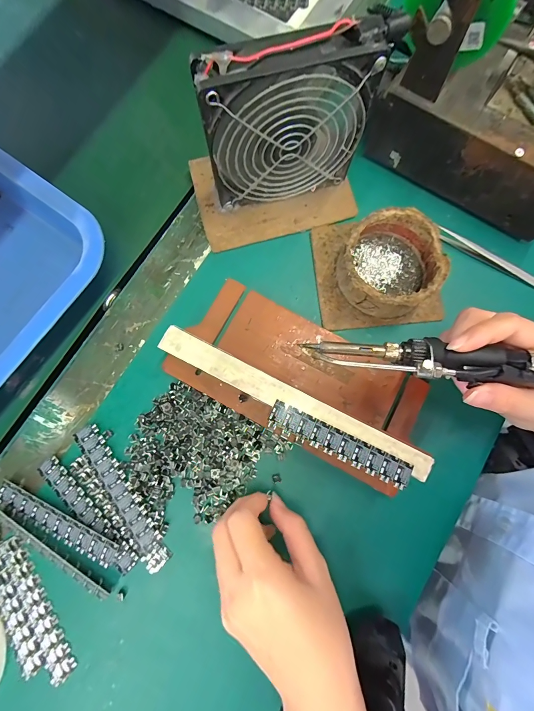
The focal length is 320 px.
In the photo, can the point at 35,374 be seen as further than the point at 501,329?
Yes

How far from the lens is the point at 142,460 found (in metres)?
0.26

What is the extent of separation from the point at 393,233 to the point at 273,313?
0.14 meters

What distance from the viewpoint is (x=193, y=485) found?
259 millimetres

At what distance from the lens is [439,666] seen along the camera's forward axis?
23.3cm

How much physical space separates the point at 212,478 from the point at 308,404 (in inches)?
3.96

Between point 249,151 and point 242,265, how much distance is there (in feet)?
0.29

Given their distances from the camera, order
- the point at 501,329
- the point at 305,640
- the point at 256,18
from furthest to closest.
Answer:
the point at 256,18, the point at 501,329, the point at 305,640

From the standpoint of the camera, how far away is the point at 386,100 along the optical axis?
0.26 m

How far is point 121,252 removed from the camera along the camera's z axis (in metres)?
0.31

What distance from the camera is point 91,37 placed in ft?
1.14

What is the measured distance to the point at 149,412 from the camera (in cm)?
26.9

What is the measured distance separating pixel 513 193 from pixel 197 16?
35.6 cm

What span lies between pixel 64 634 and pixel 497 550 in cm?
32.6

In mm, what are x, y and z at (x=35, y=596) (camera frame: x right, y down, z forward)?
(-178, 186, 247)

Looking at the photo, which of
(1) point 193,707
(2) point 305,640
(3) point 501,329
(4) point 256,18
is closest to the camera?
(2) point 305,640

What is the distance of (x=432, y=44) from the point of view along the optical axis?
216mm

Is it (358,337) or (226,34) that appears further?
(226,34)

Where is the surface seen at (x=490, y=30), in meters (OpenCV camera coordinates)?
(0.150, -0.219, 0.215)

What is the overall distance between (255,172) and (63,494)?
30.2cm

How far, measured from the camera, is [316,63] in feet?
0.61

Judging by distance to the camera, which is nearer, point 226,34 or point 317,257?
point 317,257

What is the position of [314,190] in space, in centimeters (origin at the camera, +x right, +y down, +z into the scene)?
(4.6, -15.7, 30.5)
